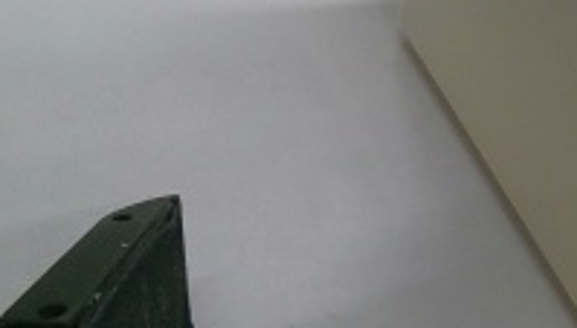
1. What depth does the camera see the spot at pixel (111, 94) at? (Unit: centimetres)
14.3
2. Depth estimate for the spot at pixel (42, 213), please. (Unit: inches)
4.3
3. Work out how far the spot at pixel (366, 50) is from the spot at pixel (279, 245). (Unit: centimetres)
6.4
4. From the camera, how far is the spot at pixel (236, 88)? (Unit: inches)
5.9
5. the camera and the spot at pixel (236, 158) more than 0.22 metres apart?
No
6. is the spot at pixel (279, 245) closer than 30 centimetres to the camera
Yes
